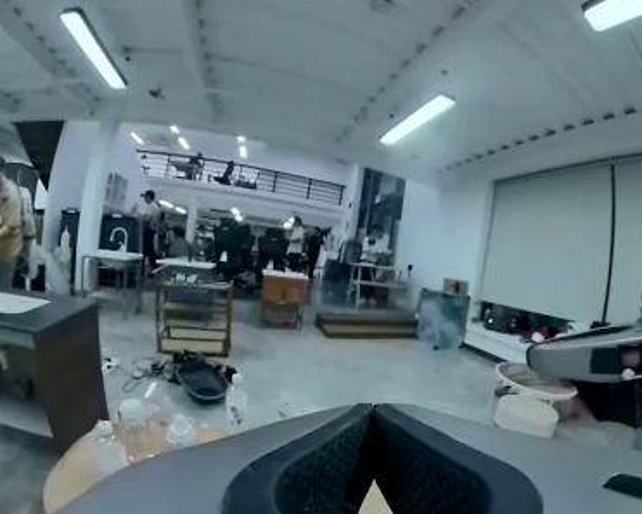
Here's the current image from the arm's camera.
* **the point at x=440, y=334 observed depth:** 10.5 ft.
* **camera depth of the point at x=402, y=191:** 17.4 ft.
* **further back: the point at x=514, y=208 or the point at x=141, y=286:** The point at x=141, y=286.
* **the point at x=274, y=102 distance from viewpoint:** 10.0 ft.
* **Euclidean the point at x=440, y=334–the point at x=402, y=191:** 10.6 ft.
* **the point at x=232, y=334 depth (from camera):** 10.0 ft.
